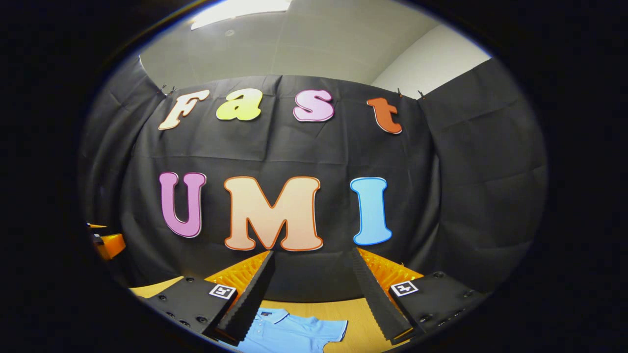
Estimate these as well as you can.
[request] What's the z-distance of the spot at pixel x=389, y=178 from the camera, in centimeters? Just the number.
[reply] 64.0
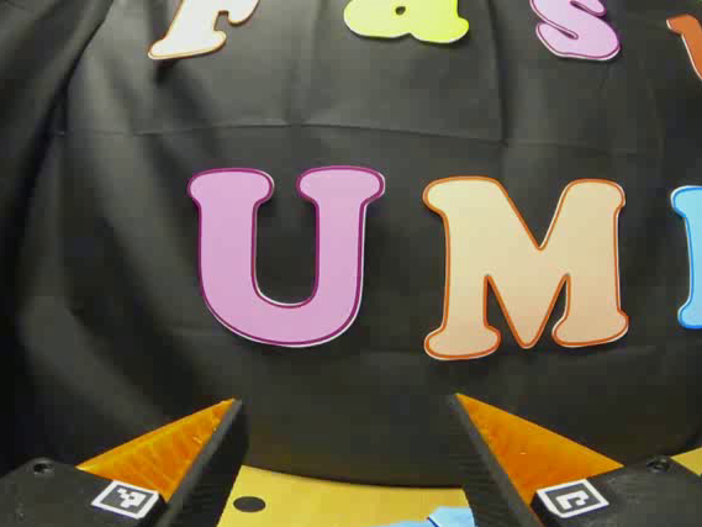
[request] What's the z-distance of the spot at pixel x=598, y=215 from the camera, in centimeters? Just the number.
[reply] 52.2
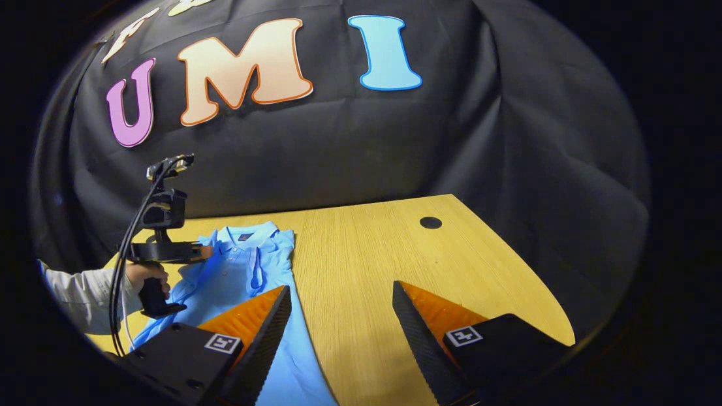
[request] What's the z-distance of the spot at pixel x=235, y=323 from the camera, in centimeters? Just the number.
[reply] 7.9
